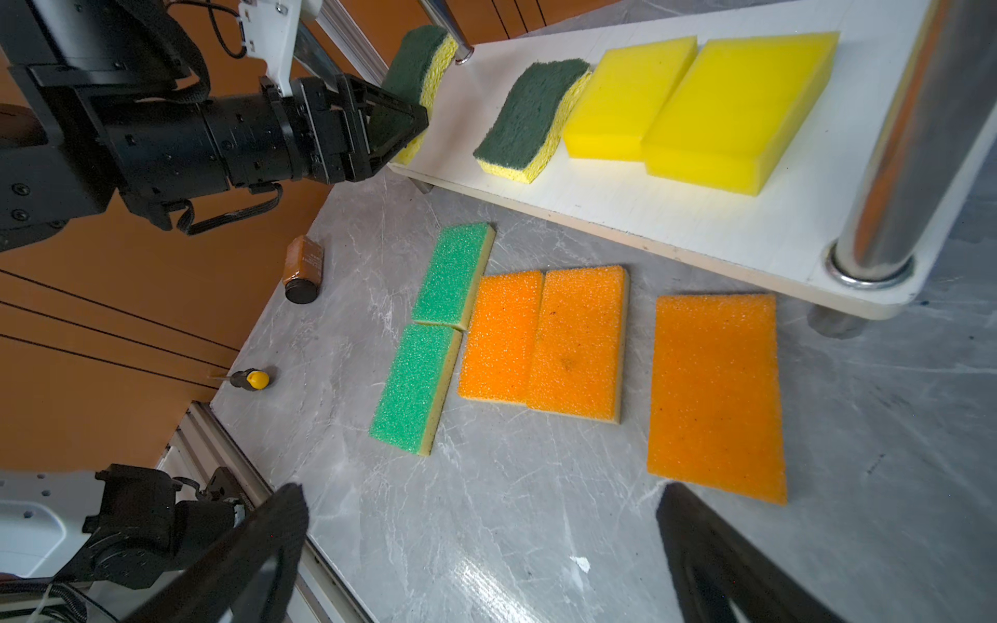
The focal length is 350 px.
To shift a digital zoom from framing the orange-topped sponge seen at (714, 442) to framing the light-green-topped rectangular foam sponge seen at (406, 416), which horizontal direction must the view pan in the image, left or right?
left
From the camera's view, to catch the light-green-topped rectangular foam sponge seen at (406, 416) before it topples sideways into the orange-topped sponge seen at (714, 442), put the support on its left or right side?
right
